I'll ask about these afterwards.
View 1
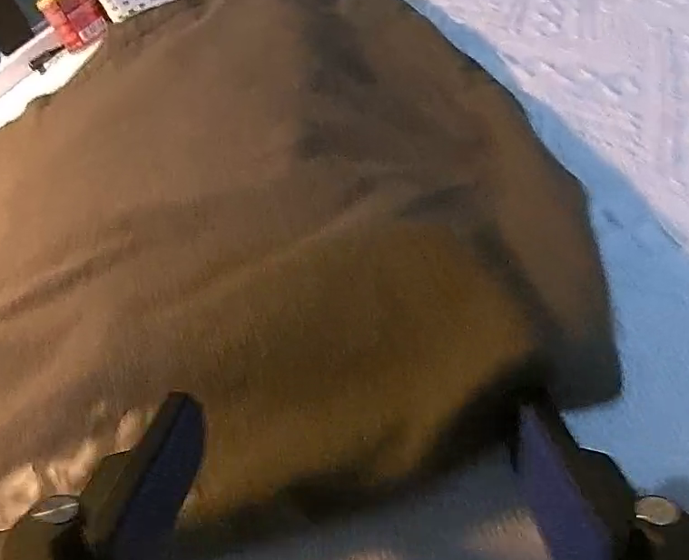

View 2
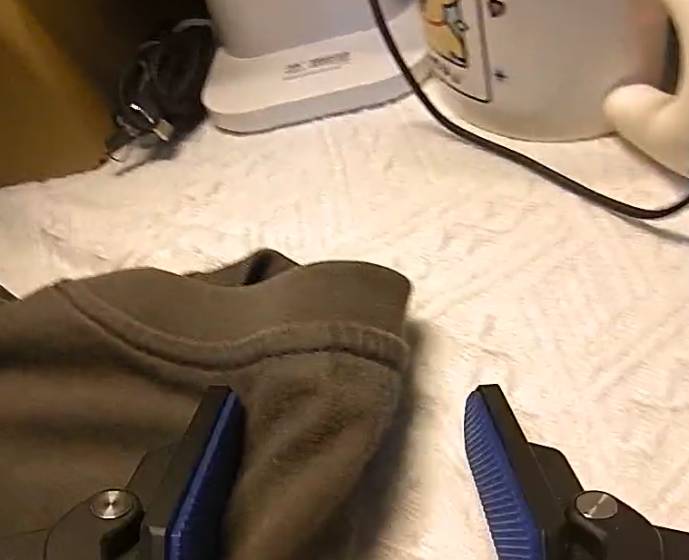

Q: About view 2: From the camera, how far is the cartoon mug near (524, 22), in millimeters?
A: 149 mm.
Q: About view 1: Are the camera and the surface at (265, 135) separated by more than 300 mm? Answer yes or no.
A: No.
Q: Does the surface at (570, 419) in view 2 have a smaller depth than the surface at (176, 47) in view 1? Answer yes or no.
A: Yes.
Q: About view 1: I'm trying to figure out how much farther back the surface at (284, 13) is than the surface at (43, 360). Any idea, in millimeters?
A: 76 mm.
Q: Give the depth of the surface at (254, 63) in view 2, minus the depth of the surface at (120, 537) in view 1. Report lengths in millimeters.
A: 167 mm.
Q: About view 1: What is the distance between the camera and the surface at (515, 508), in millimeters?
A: 112 mm.
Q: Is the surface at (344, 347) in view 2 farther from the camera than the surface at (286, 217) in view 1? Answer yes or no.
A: No.
